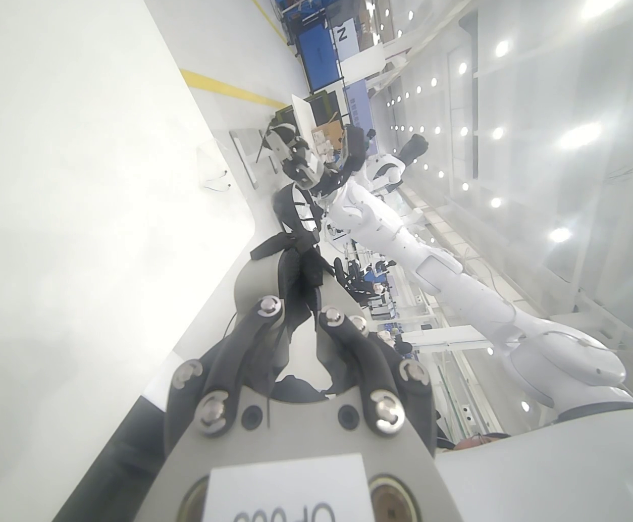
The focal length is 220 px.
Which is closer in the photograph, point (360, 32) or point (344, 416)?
point (344, 416)

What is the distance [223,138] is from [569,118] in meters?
5.04

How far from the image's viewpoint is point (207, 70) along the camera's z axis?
1.67m

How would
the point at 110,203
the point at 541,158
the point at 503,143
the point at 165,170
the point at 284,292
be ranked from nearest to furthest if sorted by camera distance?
the point at 284,292
the point at 110,203
the point at 165,170
the point at 541,158
the point at 503,143

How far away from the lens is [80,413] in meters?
0.19

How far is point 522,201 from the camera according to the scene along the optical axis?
4.49 m

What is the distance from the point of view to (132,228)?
27.2 cm

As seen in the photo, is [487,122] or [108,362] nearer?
[108,362]

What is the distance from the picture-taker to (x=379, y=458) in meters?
0.06

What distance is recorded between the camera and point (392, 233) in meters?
0.55

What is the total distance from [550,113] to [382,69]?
150.84 inches

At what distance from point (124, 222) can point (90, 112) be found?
0.441 feet

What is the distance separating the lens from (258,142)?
2.28 m

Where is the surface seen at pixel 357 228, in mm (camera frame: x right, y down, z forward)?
(97, -79, 552)

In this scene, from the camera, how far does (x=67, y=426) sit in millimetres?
184

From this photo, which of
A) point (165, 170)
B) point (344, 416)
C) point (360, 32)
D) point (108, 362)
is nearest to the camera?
point (344, 416)

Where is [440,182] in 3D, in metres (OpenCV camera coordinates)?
(3.369, -2.156, 6.299)

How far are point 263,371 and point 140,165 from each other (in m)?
0.36

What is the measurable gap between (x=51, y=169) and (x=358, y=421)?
0.34 metres

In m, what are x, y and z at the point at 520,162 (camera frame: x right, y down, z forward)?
(3.771, -1.831, 4.345)

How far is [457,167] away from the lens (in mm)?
5746

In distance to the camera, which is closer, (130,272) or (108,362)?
(108,362)

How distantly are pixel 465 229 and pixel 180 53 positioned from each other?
648.4 centimetres
